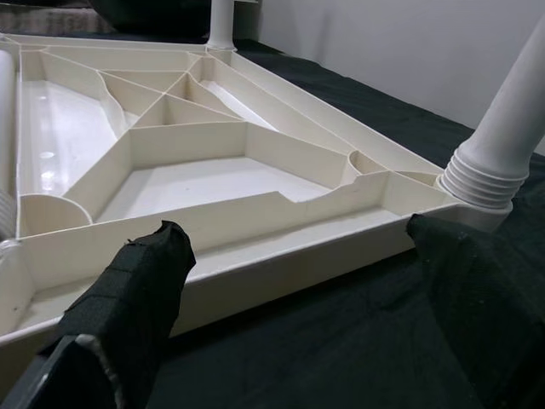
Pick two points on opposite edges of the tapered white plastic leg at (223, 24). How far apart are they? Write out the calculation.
True span ≈ 3.5 cm
Edges: (210, 24), (232, 24)
Span in pixels = 232 - 210 = 22 px
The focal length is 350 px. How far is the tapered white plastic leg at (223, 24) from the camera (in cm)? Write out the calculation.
Distance = focal length * true span / span in pixels = 350 * 3.5 / 22 = 55.7 cm
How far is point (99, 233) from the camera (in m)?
0.17
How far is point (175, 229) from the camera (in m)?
0.09
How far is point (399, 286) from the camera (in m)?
0.21
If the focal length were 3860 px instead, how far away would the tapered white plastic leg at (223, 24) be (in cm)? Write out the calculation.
Distance = focal length * true span / span in pixels = 3860 * 3.5 / 22 = 614.1 cm
